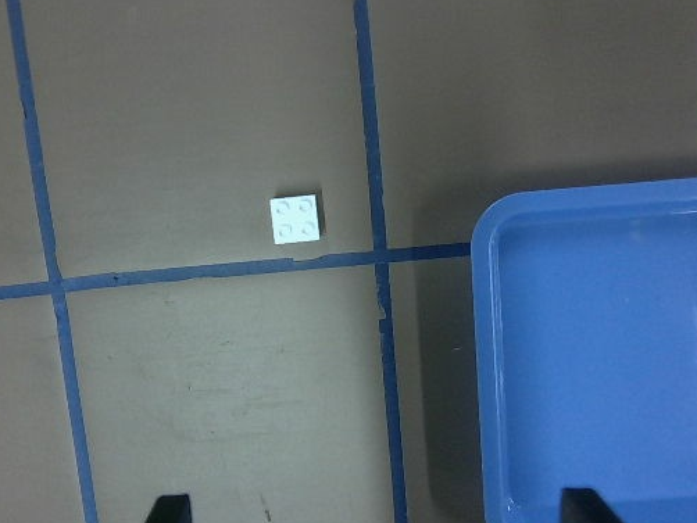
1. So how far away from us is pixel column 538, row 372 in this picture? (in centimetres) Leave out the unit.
47.9
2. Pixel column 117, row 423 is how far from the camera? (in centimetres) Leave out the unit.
48.0
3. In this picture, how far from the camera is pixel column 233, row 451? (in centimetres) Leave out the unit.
48.4
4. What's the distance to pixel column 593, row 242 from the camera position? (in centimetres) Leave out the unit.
46.9
